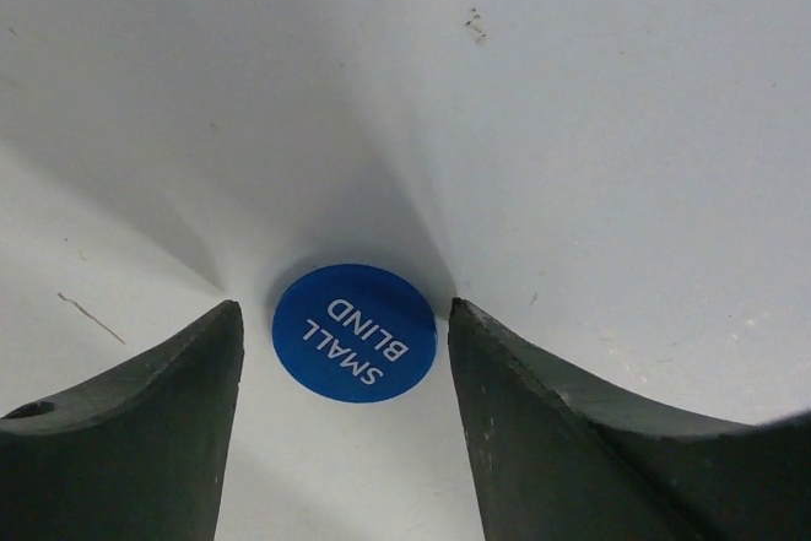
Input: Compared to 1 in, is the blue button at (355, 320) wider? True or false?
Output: true
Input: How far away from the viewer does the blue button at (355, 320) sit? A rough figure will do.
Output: ~0.15 m
